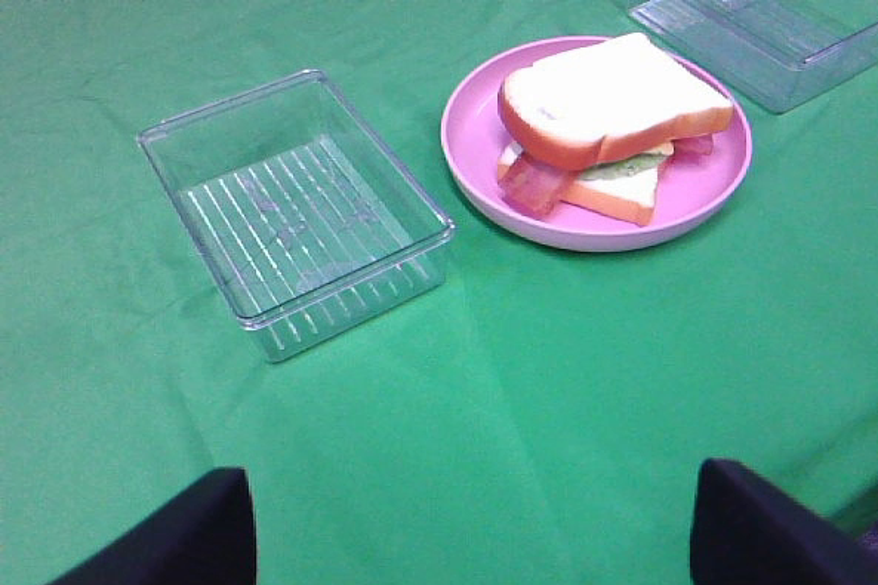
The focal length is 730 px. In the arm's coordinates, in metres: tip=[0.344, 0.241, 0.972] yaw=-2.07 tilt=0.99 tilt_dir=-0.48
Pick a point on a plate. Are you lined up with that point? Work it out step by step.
Plate: pixel (696, 188)
Spot straight below the gripper: below the image
Offset right in the image ≈ 0.153 m
Offset up in the image ≈ 0.317 m
Image right, in the arm's axes = (cos(yaw), sin(yaw)) = (cos(-2.07), sin(-2.07)) = (-0.479, -0.878)
Image up, in the arm's axes = (-sin(yaw), cos(yaw)) = (0.878, -0.479)
Move = offset right × image right + offset up × image up = 0.153 × (-0.479, -0.878) + 0.317 × (0.878, -0.479) = (0.205, -0.286) m
New position = tip + move = (0.344, 0.241) + (0.205, -0.286) = (0.549, -0.045) m
Length of the move = √(0.205² + (-0.286)²) = 0.352 m
Lined up (within 0.02 m)? 0.352 ≥ 0.02, so no
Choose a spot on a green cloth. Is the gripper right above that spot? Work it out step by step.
Green cloth: pixel (471, 467)
Spot straight below the gripper: below the image
Offset right in the image ≈ 0.001 m
Offset up in the image ≈ 0.118 m
Image right, in the arm's axes = (cos(yaw), sin(yaw)) = (cos(-2.07), sin(-2.07)) = (-0.479, -0.878)
Image up, in the arm's axes = (-sin(yaw), cos(yaw)) = (0.878, -0.479)
Move = offset right × image right + offset up × image up = 0.001 × (-0.479, -0.878) + 0.118 × (0.878, -0.479) = (0.103, -0.057) m
New position = tip + move = (0.344, 0.241) + (0.103, -0.057) = (0.447, 0.184) m
Length of the move = √(0.103² + (-0.057)²) = 0.118 m
Lined up (within 0.02 m)? 0.118 ≥ 0.02, so no
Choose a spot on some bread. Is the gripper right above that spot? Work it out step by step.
Bread: pixel (594, 104)
Spot straight below the gripper: below the image
Offset right in the image ≈ 0.081 m
Offset up in the image ≈ 0.349 m
Image right, in the arm's axes = (cos(yaw), sin(yaw)) = (cos(-2.07), sin(-2.07)) = (-0.479, -0.878)
Image up, in the arm's axes = (-sin(yaw), cos(yaw)) = (0.878, -0.479)
Move = offset right × image right + offset up × image up = 0.081 × (-0.479, -0.878) + 0.349 × (0.878, -0.479) = (0.268, -0.238) m
New position = tip + move = (0.344, 0.241) + (0.268, -0.238) = (0.612, 0.003) m
Length of the move = √(0.268² + (-0.238)²) = 0.358 m
Lined up (within 0.02 m)? 0.358 ≥ 0.02, so no
